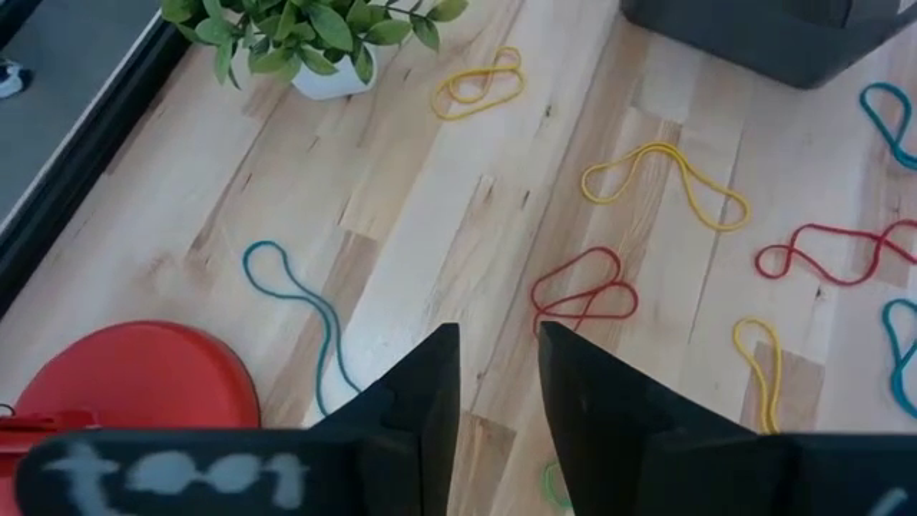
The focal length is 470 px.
The TCP must translate sideways to align with the plant, by 0.10 m left.
The fingertips would draw level with the plant after a forward move of 0.19 m.
